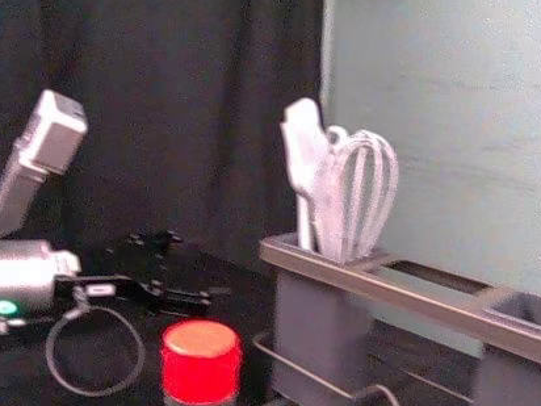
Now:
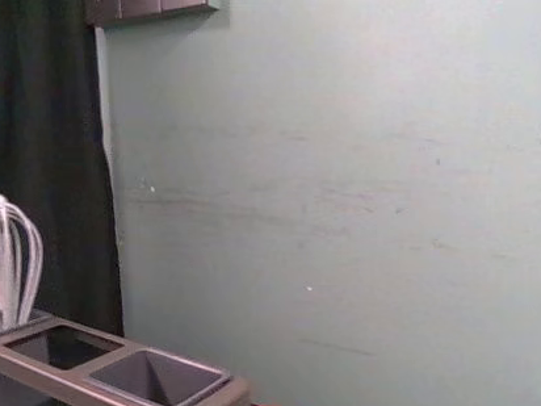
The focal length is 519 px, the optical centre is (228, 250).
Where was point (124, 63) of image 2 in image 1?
[353, 9]
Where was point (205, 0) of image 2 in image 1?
out of view
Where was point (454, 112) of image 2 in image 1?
out of view
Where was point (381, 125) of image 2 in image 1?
out of view
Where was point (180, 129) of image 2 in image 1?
[410, 80]
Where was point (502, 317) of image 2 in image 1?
out of view
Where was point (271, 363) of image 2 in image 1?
hidden
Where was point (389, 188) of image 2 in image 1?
out of view
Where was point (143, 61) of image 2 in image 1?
[376, 6]
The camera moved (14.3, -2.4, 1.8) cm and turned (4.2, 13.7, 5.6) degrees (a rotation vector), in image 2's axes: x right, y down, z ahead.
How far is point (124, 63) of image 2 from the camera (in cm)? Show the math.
Match in image 1: (353, 9)
Lens distortion: small
With the camera's turn undone = (353, 9) rotated by (-4.2, -13.7, -5.6) degrees = (204, 54)
Shift in x = 204 - 124 = 80 px
Pixels from centre = 204 - 228 = -24 px
Depth = (focal length * move right - pixels from centre * move ahead) / shift = (519 * 14.3 - (-24) * 1.8) / 80 = (7421.7 - (-43.2)) / 80 = 7464.9 / 80 = 93.3 cm
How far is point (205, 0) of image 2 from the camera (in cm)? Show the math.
Match in image 1: out of view, so can't triangulate
Depth by eye ~ 75.1 cm
